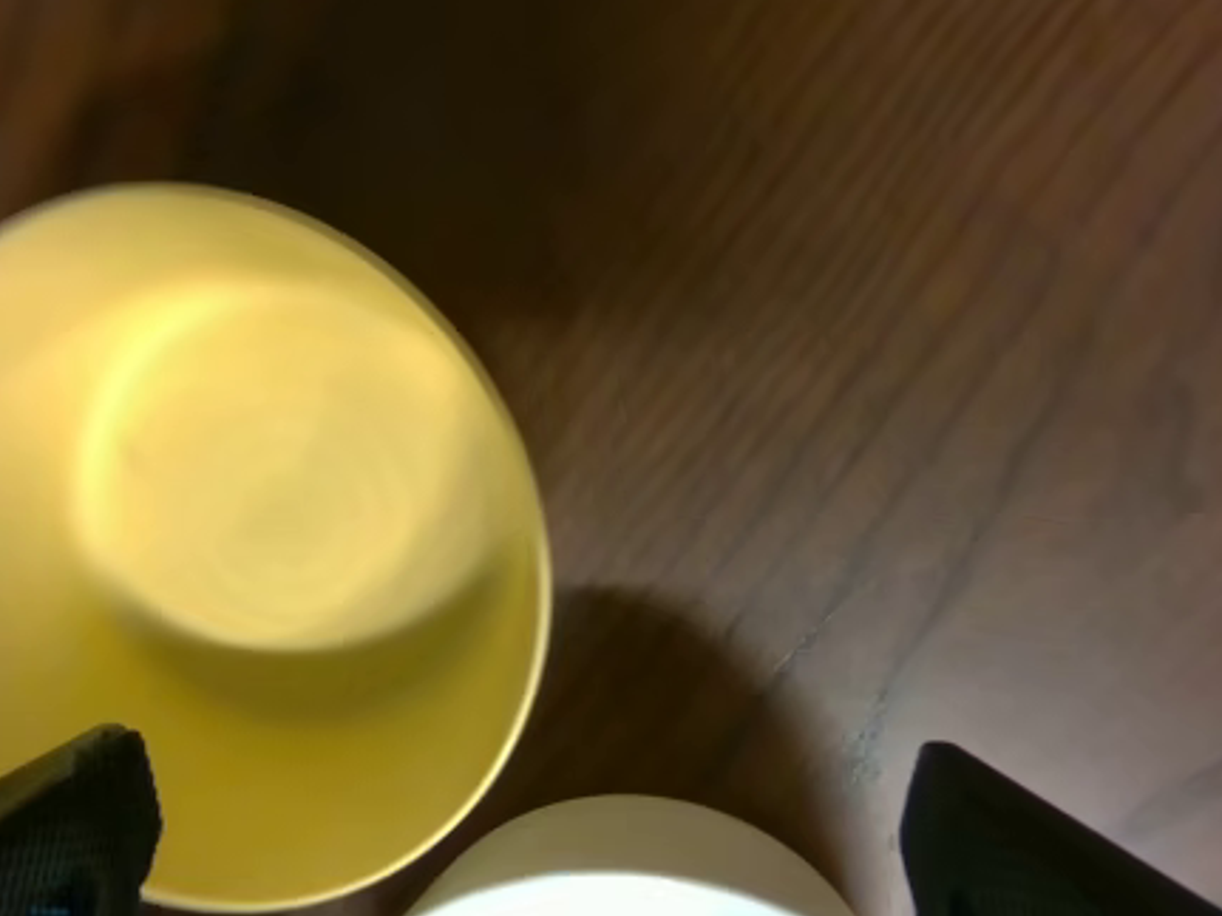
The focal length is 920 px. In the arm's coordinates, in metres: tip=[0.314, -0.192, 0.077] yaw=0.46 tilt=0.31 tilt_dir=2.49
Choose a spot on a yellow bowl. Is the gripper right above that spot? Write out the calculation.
Yellow bowl: at (199, 545)
Where the gripper would land: (581, 583)
Offset right in the image ~ -0.081 m
Offset up in the image ~ 0.004 m
Image right, in the arm's axes = (cos(yaw), sin(yaw)) = (cos(0.46), sin(0.46)) = (0.896, 0.444)
Image up, in the arm's axes = (-sin(yaw), cos(yaw)) = (-0.444, 0.896)
Move = offset right * image right + offset up * image up = -0.081 * (0.896, 0.444) + 0.004 * (-0.444, 0.896) = (-0.074, -0.032) m
Goal = tip + move = (0.314, -0.192) + (-0.074, -0.032) = (0.240, -0.224) m
Distance to move = sqrt((-0.074)**2 + (-0.032)**2) = 0.081 m
Lined up (within 0.02 m)? 0.081 >= 0.02, so no
